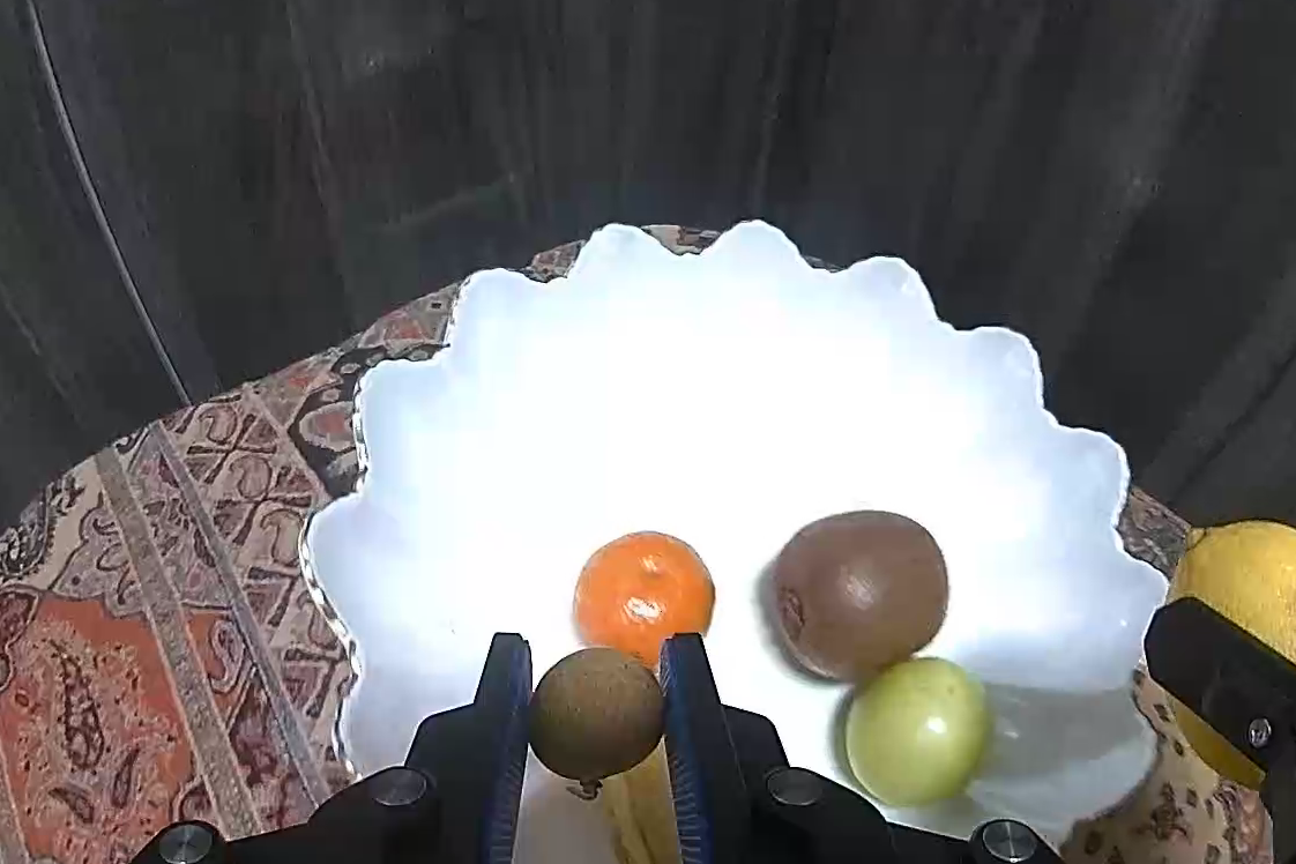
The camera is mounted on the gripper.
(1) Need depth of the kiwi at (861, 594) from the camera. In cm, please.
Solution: 20.6 cm
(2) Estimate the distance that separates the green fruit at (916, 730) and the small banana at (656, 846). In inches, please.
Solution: 3.4 in
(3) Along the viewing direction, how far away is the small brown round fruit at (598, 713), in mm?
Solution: 105 mm
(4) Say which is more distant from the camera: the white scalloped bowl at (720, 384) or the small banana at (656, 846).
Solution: the white scalloped bowl
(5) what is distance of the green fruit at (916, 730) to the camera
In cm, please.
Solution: 18.4 cm
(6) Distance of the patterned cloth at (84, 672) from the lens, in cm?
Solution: 22.3 cm
